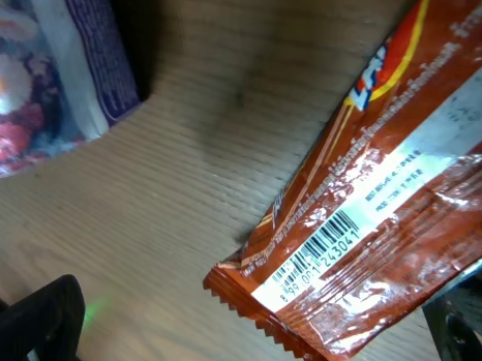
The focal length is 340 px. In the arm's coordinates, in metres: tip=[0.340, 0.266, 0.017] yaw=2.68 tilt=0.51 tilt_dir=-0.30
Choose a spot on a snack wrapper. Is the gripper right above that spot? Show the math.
Snack wrapper: at (435, 171)
Going straight down, the gripper lands at: (267, 258)
Error right in the image: about 0.038 m
Error up in the image: about 0.041 m
Image right, in the arm's axes = (cos(yaw), sin(yaw)) = (cos(2.68), sin(2.68)) = (-0.895, 0.445)
Image up, in the arm's axes = (-sin(yaw), cos(yaw)) = (-0.445, -0.895)
Move = error right * image right + error up * image up = 0.038 * (-0.895, 0.445) + 0.041 * (-0.445, -0.895) = (-0.052, -0.020) m
Target = tip + move = (0.340, 0.266) + (-0.052, -0.020) = (0.288, 0.246) m
Distance to move = sqrt((-0.052)^2 + (-0.020)^2) = 0.056 m
Lined up (within 0.02 m)? 0.056 >= 0.02, so no
